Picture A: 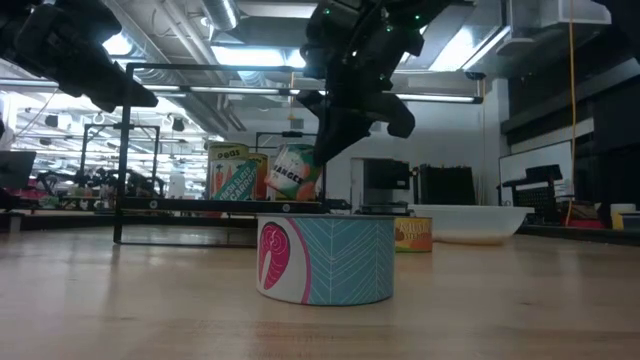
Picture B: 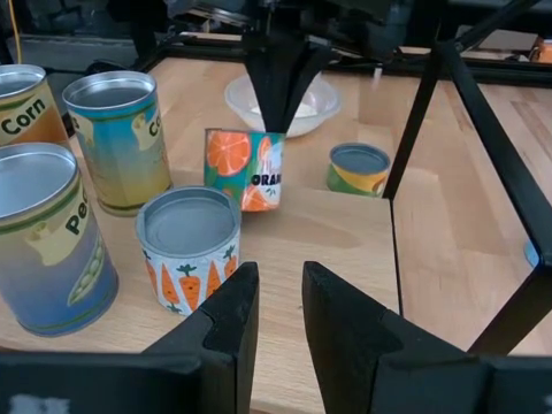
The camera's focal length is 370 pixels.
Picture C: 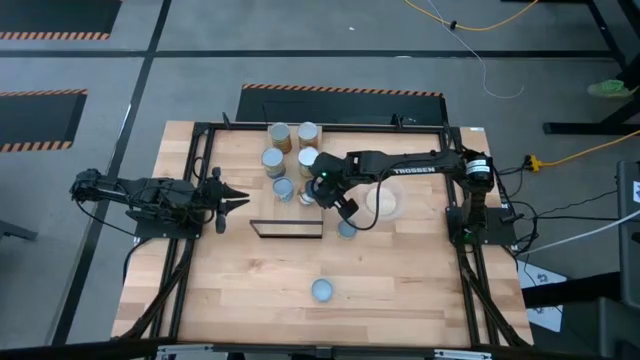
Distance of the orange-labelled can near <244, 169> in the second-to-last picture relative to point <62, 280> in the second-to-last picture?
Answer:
About 13.4 cm.
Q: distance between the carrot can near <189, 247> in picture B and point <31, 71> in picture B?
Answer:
About 21.1 cm.
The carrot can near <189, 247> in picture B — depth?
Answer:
About 21.2 cm.
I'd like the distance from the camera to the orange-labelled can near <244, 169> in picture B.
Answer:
About 26.3 cm.
